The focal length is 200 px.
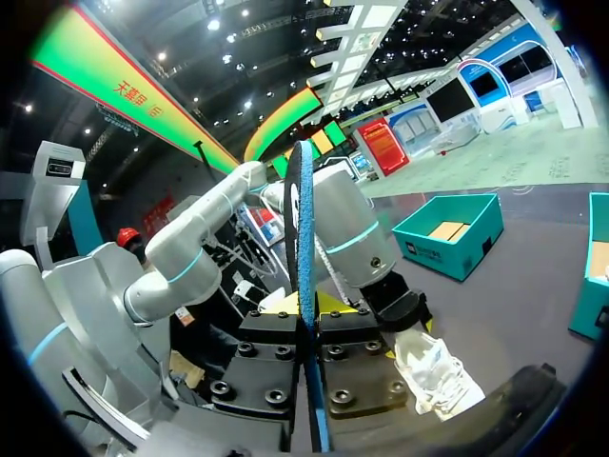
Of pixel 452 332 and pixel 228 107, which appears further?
pixel 228 107

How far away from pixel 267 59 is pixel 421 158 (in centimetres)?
659.5

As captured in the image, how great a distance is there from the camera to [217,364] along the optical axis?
1.105 m

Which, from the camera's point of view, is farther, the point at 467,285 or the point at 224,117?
the point at 224,117

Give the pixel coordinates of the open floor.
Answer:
(496, 158)

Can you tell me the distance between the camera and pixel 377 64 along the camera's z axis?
6.303 metres

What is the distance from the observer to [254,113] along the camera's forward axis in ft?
24.167

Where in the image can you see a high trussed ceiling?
(285, 29)

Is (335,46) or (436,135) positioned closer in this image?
(335,46)

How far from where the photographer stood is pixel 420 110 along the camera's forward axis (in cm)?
647.5

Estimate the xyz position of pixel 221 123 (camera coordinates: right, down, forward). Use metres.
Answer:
(-3.483, -3.812, 6.839)

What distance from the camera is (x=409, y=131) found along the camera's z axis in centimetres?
691.7

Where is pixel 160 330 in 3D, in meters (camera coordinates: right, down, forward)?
(-0.439, 0.330, 0.405)

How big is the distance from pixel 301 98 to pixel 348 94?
2.669 metres

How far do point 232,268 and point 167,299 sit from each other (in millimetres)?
2135

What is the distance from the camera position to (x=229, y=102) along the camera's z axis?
6.093 metres

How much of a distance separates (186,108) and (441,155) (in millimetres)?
8731

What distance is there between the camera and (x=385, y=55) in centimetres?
586.3

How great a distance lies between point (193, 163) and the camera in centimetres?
705.1
